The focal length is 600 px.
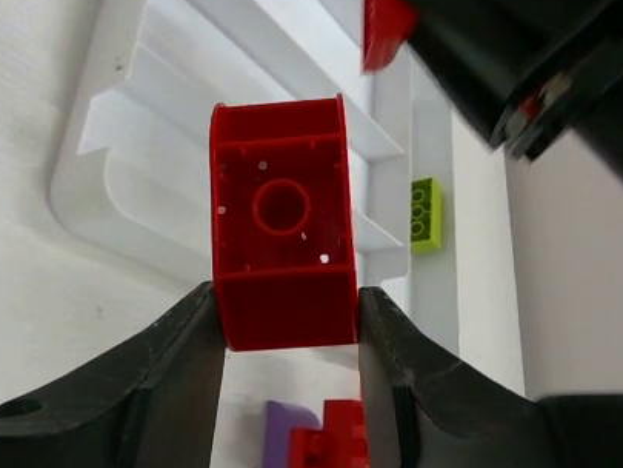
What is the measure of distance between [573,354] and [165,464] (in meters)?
0.833

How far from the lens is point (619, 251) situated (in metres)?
0.820

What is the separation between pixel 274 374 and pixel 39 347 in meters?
0.151

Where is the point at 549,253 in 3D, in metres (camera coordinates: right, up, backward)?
(0.350, -0.028, -0.873)

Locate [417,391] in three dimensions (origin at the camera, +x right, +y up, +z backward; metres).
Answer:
(0.014, -0.021, -0.081)

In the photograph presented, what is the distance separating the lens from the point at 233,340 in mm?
143

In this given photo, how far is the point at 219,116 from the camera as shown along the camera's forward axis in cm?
14.3

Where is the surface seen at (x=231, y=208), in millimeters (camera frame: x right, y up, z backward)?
(-18, 6, -140)

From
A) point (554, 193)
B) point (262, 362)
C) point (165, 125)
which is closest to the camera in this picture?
point (165, 125)

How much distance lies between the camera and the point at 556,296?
851 mm

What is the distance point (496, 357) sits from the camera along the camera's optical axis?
71.2cm

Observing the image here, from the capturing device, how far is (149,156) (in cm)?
30.0

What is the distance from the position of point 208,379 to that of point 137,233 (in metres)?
0.146

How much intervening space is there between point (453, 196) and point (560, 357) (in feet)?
1.346

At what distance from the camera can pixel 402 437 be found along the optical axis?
0.077 m

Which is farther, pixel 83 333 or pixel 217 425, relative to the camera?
pixel 217 425

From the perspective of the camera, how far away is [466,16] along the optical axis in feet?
0.813

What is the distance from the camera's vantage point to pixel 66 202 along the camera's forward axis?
0.245m

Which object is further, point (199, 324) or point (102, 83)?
point (102, 83)

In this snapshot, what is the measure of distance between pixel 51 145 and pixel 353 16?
30.3 centimetres

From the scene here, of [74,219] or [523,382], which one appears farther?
[523,382]

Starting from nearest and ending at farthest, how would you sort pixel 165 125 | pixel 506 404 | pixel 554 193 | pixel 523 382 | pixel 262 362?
1. pixel 506 404
2. pixel 165 125
3. pixel 262 362
4. pixel 523 382
5. pixel 554 193

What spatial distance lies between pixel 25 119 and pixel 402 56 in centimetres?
35.3
